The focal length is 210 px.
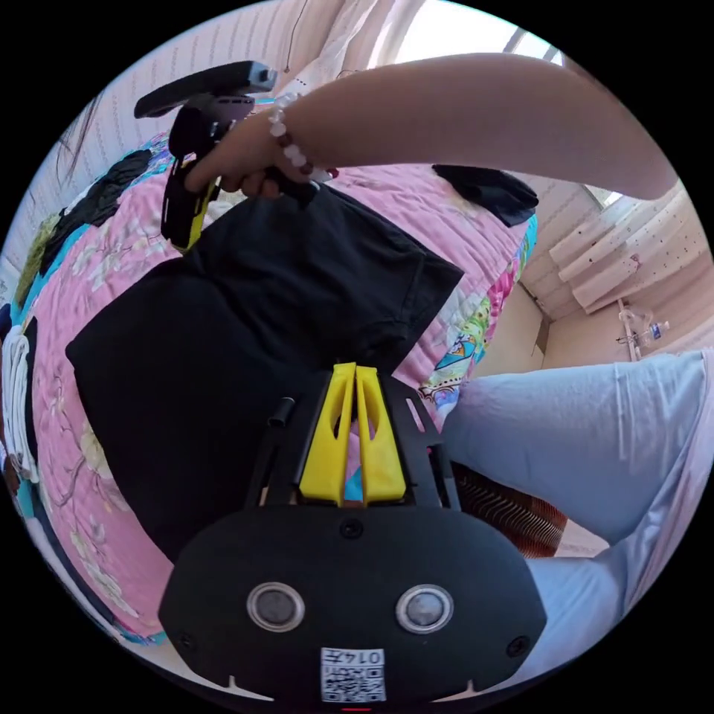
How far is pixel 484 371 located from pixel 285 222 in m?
1.122

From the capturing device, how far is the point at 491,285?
1.081 feet

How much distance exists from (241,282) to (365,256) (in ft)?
0.504

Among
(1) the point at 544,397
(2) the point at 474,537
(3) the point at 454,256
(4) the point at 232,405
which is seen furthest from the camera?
(3) the point at 454,256

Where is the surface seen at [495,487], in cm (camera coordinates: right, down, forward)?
(23.7, 21.4, 28.3)

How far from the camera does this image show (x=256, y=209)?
232 mm

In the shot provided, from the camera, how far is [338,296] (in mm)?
220

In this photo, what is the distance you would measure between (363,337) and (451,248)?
9.68 inches

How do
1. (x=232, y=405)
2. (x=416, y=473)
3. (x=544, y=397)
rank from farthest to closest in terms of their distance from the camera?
(x=544, y=397) → (x=232, y=405) → (x=416, y=473)

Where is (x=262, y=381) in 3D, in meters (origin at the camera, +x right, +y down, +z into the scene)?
(-0.089, 0.015, 0.180)

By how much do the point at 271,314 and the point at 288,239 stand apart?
0.362 feet

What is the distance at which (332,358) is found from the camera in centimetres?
20.5

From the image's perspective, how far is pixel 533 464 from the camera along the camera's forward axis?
0.649 ft

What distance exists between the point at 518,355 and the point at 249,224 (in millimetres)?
1461

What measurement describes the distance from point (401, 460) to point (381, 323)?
0.168 meters

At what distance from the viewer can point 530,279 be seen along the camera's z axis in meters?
1.240

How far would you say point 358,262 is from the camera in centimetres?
24.1

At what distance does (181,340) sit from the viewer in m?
0.170

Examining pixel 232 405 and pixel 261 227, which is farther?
pixel 261 227

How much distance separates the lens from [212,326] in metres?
0.181

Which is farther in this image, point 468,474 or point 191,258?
point 468,474

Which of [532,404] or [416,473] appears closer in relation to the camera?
[416,473]

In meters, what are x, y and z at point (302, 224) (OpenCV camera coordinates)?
(-0.078, -0.189, 0.239)
